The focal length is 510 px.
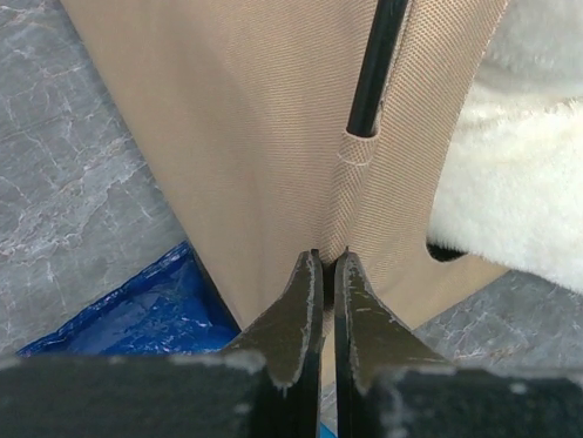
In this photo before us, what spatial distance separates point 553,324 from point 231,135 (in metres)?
0.243

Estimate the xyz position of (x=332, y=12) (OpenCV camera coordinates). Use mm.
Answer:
(9, -47, 113)

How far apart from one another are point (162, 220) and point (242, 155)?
0.540ft

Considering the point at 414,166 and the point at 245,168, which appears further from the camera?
the point at 245,168

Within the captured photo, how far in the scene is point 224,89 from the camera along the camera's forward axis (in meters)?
0.165

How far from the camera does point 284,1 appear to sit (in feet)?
0.414

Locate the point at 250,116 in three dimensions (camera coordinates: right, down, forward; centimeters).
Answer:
(-1.2, -3.1, 15.3)

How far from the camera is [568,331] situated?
0.302 m

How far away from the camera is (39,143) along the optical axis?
337mm

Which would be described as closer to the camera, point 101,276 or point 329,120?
point 329,120

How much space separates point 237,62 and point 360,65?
54mm

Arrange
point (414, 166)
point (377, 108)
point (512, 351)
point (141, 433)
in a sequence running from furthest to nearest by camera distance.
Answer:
1. point (512, 351)
2. point (414, 166)
3. point (377, 108)
4. point (141, 433)

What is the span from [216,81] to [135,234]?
17.2 cm

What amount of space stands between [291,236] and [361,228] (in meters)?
0.026

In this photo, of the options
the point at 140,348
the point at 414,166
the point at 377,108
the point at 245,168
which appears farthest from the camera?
the point at 140,348

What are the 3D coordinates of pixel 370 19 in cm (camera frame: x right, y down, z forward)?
(1.7, -4.2, 10.4)

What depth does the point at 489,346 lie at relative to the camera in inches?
11.72

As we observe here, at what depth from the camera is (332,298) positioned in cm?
12.8

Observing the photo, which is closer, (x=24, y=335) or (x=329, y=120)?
(x=329, y=120)

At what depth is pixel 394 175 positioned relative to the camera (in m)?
0.127

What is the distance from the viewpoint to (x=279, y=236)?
0.160 meters

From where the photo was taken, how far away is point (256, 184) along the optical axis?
0.547 feet

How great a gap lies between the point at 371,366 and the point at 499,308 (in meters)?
0.266
